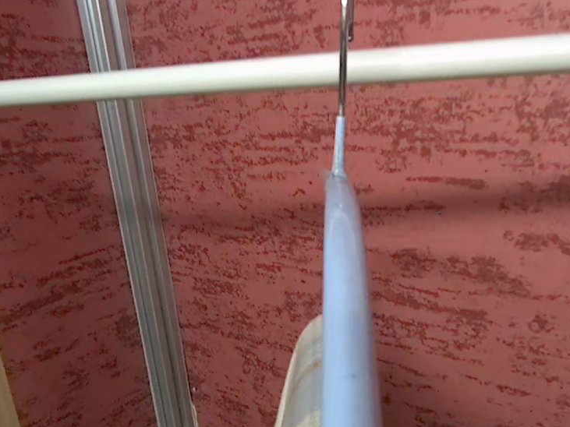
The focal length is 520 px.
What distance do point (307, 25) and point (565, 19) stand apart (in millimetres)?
201

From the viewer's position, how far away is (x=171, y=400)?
0.652 metres

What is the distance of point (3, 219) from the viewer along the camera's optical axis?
0.529 m

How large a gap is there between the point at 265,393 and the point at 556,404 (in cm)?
31.8

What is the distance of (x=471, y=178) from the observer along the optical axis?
38.6cm

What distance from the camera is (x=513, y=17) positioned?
1.153 feet

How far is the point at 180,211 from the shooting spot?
604 mm

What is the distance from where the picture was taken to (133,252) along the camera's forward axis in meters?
0.623

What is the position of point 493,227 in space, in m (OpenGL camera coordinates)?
(0.157, -0.010, -0.381)

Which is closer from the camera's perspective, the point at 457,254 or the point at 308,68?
the point at 308,68

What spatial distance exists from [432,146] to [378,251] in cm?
9.7

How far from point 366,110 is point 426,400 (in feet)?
0.788

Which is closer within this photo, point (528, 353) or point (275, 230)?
point (528, 353)

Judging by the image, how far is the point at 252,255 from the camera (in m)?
0.549

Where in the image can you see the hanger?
(345,328)

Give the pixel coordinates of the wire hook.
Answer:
(346, 29)

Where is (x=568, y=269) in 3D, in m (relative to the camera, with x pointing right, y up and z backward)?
(0.203, -0.037, -0.351)

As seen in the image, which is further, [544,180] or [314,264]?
[314,264]

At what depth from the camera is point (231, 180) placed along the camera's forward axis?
21.46 inches
